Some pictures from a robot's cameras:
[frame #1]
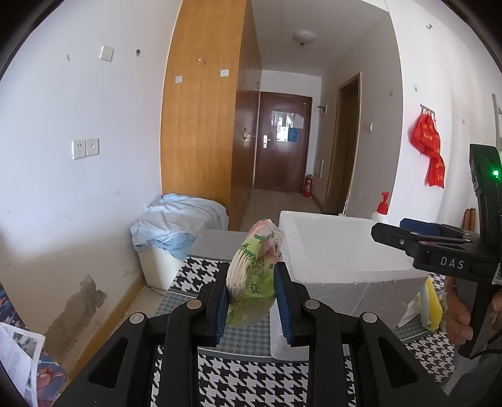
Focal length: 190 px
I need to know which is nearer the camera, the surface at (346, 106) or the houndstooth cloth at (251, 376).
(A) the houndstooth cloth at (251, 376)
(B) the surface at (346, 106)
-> (A)
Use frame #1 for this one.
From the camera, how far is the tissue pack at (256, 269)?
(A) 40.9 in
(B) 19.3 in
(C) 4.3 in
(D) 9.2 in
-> (C)
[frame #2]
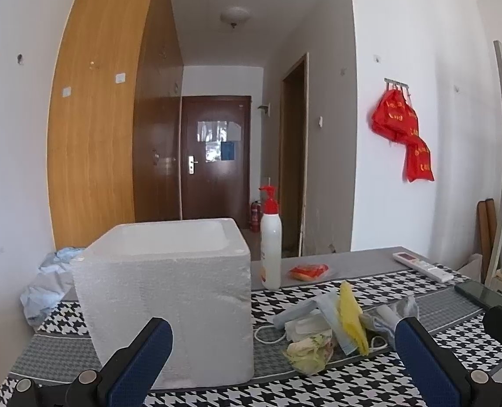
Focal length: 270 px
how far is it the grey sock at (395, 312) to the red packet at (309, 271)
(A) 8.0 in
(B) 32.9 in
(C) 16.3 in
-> (A)
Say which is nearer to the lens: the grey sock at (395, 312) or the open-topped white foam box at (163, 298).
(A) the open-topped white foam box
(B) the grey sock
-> (A)
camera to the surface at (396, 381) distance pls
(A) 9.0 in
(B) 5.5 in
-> (A)
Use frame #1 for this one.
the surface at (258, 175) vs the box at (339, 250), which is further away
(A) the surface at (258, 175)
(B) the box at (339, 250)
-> (A)
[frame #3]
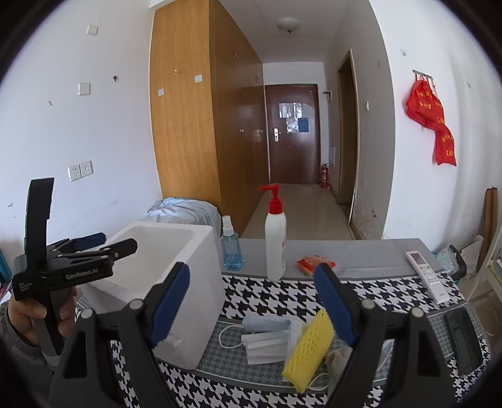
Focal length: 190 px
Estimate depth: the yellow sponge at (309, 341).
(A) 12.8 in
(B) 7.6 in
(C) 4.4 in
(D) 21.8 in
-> (B)
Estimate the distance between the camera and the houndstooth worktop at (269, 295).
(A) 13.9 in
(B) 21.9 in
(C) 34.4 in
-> (A)
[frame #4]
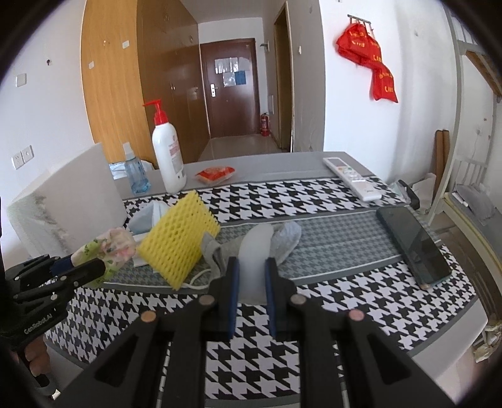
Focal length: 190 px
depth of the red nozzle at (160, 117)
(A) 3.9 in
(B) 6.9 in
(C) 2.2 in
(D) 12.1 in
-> (D)
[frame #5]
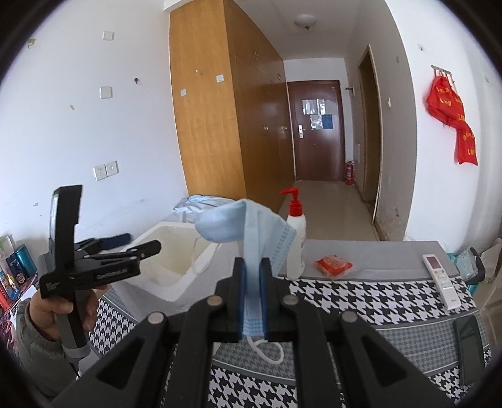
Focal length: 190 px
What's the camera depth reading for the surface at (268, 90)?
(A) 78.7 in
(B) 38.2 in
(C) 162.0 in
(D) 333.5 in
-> (A)
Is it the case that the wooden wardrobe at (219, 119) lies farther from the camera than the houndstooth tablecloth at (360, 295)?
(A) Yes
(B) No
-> (A)
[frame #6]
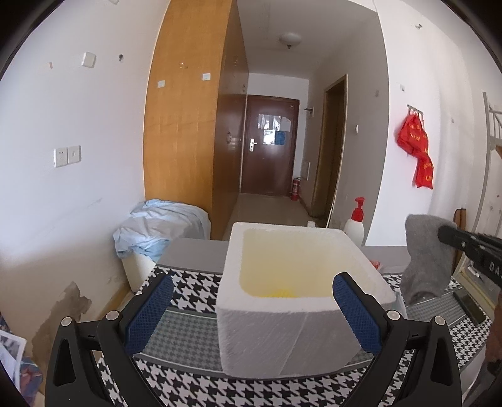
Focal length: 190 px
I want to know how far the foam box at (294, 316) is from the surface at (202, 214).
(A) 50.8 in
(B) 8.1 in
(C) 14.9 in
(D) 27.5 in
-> (A)
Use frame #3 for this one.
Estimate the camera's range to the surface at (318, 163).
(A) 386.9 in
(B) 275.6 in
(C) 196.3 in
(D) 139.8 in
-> (D)
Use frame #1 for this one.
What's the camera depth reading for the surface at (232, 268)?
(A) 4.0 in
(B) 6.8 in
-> (A)
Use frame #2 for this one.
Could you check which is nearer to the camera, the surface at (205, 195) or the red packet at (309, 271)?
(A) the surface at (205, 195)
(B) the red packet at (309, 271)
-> (B)
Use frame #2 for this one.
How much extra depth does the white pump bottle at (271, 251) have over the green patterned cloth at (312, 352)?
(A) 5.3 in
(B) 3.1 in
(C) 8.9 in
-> (C)
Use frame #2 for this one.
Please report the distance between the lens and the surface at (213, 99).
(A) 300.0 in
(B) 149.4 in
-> (B)
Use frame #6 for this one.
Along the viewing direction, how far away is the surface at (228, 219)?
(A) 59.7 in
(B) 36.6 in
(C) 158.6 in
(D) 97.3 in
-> (D)
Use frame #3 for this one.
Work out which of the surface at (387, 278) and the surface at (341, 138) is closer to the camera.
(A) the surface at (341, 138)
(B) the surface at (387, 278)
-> (B)
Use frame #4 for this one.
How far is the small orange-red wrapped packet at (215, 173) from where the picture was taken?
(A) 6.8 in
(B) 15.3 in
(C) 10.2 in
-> (B)
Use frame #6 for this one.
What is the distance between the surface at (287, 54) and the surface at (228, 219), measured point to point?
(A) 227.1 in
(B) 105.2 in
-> (B)
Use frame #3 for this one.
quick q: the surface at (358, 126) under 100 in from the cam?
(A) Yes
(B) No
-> (A)
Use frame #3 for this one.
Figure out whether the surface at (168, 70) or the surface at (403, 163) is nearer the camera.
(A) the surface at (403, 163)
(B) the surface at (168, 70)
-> (A)
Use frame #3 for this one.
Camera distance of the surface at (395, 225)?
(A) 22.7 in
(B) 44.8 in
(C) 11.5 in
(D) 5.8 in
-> (B)
